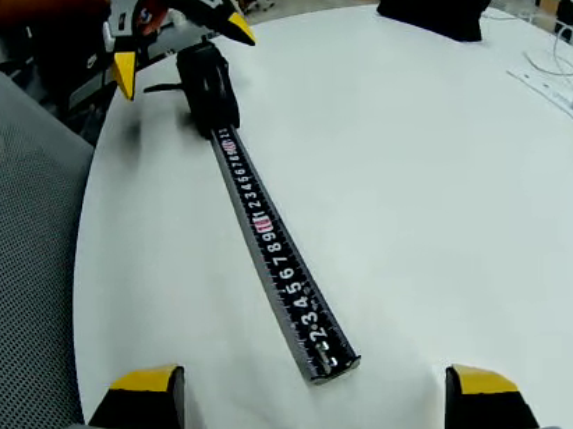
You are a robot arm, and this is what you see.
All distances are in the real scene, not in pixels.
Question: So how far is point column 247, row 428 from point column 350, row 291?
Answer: 9.6 cm

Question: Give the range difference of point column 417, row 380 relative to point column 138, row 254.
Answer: -8.4 cm

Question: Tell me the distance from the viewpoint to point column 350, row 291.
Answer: 16.2 cm

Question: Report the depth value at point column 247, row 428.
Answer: 12.3 cm

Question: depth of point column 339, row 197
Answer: 20.8 cm

